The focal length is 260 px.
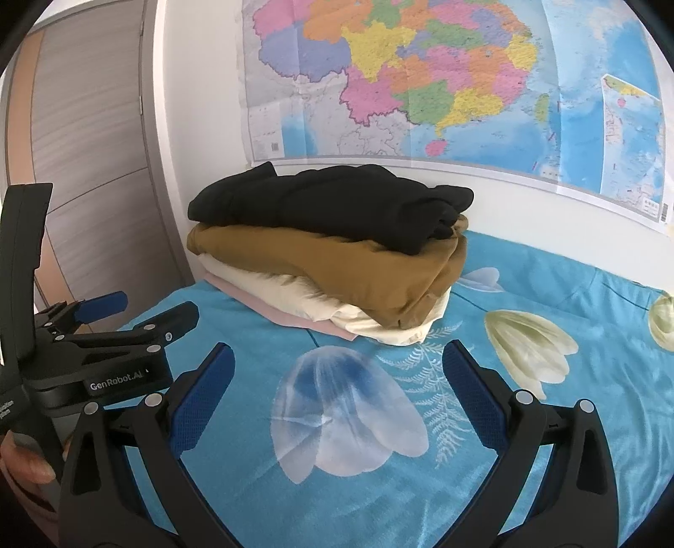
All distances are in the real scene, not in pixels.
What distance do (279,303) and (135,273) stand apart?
1.393 meters

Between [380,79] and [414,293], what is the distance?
1.189 feet

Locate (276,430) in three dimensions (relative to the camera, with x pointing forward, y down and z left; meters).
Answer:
(0.174, 0.126, 0.049)

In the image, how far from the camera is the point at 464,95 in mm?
281

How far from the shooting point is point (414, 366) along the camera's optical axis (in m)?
0.216

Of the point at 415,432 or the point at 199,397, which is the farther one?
the point at 415,432

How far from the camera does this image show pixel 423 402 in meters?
0.183

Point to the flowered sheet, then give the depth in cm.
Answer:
[547, 337], 20.8 cm

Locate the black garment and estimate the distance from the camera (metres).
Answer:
[332,202], 0.242 metres

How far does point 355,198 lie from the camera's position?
23.6 cm

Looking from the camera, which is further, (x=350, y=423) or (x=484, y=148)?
(x=484, y=148)

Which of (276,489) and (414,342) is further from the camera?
(414,342)

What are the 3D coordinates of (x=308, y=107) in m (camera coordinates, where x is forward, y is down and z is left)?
(0.459, -0.337, 0.062)

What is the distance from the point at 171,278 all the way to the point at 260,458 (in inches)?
60.89

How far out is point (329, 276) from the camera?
22.6 centimetres

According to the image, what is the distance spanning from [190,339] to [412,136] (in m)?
0.436

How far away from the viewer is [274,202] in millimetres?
272

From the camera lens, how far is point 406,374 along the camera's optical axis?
209 mm

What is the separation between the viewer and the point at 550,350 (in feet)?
0.635
